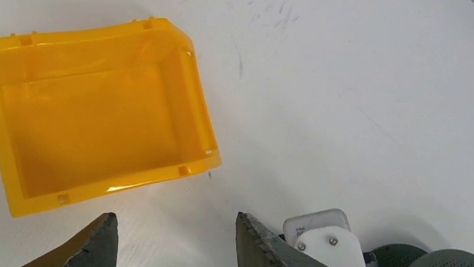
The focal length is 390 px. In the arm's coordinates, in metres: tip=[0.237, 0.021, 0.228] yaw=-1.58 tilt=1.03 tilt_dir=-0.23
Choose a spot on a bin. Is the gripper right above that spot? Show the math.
Bin: pixel (94, 133)
Going straight down, the gripper lands at: (97, 225)
Error right in the picture ≈ -0.006 m
Error up in the picture ≈ 0.083 m
Picture right, in the arm's axes = (cos(yaw), sin(yaw)) = (cos(-1.58), sin(-1.58)) = (-0.009, -1.000)
Picture up, in the arm's axes = (-sin(yaw), cos(yaw)) = (1.000, -0.009)
Move = error right · picture right + error up · picture up = -0.006 · (-0.009, -1.000) + 0.083 · (1.000, -0.009) = (0.083, 0.005) m
Goal = tip + move = (0.237, 0.021) + (0.083, 0.005) = (0.320, 0.026) m
Distance to move = √(0.083² + 0.005²) = 0.083 m
Lined up (within 0.02 m)? 0.083 ≥ 0.02, so no
